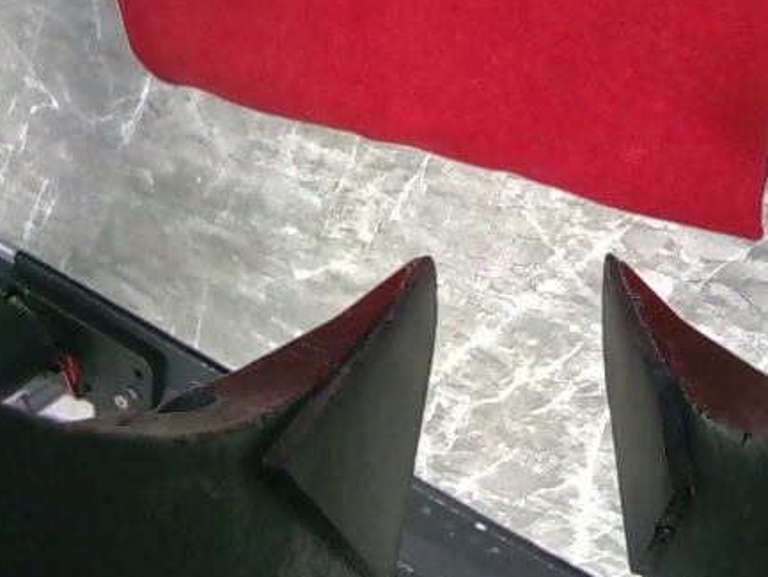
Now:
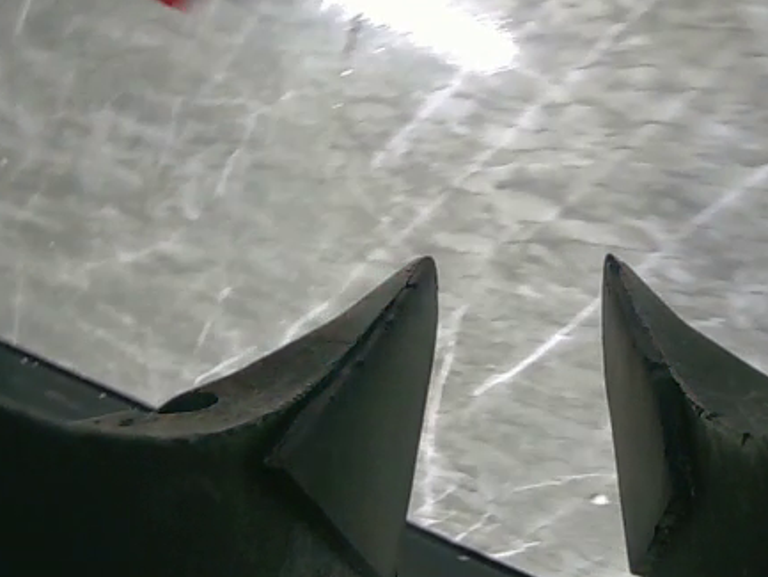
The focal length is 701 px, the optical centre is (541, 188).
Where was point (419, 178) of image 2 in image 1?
[598, 211]
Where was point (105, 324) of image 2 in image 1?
[277, 336]
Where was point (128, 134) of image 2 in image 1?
[312, 157]
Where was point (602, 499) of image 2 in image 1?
out of view
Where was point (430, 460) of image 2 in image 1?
[588, 498]
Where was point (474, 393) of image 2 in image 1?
hidden
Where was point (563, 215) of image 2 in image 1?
[752, 255]
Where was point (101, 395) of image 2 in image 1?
hidden
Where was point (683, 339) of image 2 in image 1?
on the gripper
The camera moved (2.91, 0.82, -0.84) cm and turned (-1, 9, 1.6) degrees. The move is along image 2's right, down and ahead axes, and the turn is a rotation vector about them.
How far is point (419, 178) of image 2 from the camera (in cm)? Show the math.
Same point in image 1: (598, 211)
Lens distortion: small
Corrected for the turn = (598, 211) rotated by (1, -9, -1.6) degrees = (488, 199)
Parallax in x = 488 − 419 = 69 px
Pixels from centre = 488 − 541 = -53 px
Depth = (focal length × move right − pixels from centre × move ahead) / parallax = (701 × 2.91 − (-53) × (-0.84)) / 69 = (2039.91 − 44.52) / 69 = 1995.39 / 69 = 28.9 cm
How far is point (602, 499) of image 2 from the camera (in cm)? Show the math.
Same point in image 1: out of view, so can't triangulate
Depth ≈ 33.9 cm
